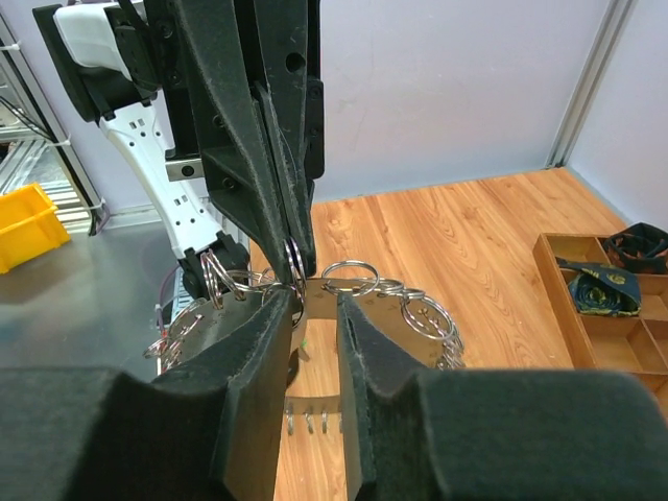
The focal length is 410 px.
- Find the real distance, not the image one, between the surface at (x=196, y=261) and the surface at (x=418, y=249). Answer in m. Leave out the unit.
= 0.393
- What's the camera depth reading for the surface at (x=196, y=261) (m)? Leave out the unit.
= 0.520
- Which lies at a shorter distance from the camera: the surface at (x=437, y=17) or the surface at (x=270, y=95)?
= surface at (x=270, y=95)
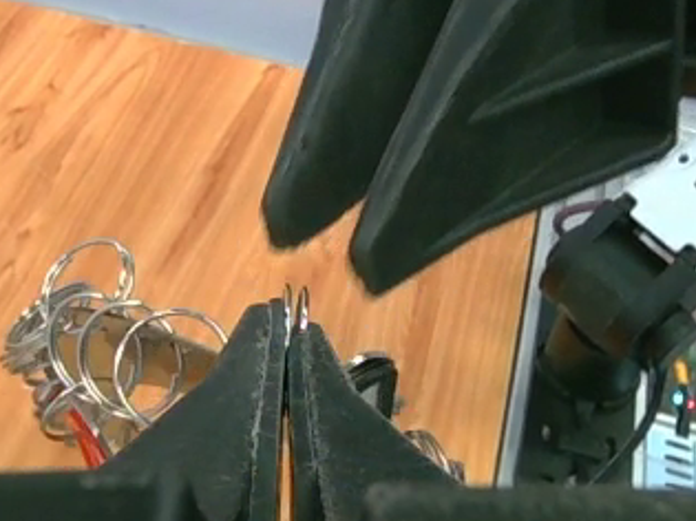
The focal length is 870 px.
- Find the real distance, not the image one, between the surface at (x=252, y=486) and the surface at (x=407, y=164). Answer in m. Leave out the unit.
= 0.087
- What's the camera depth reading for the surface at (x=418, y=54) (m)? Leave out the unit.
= 0.188
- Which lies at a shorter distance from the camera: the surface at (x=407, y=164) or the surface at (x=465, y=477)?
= surface at (x=407, y=164)
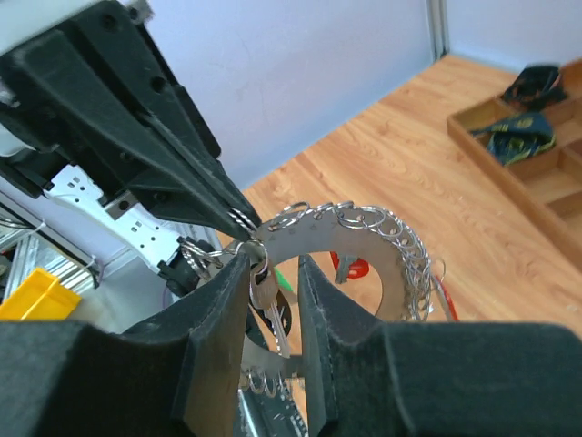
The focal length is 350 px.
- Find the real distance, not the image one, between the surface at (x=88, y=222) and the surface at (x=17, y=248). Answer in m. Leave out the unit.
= 0.513
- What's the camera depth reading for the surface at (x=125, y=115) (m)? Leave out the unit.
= 0.158
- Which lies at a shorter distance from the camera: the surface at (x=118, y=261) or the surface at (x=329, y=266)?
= surface at (x=329, y=266)
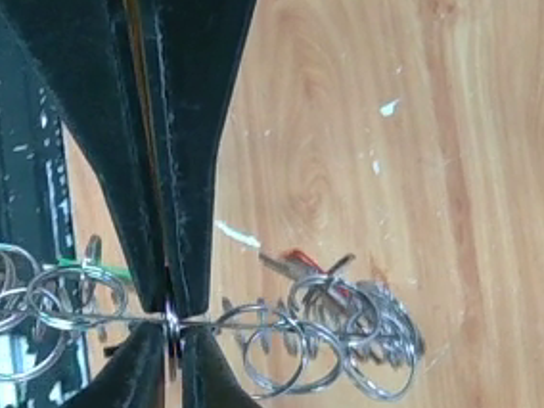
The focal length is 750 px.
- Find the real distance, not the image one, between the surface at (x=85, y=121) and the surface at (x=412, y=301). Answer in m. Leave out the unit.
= 0.437
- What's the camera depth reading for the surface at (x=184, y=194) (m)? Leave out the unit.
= 0.123
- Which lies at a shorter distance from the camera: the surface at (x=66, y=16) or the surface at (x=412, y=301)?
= surface at (x=66, y=16)
